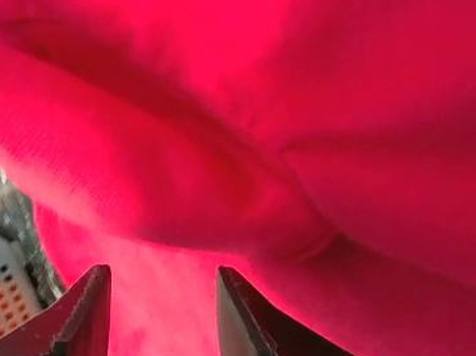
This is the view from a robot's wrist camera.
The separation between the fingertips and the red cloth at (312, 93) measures 72 mm.
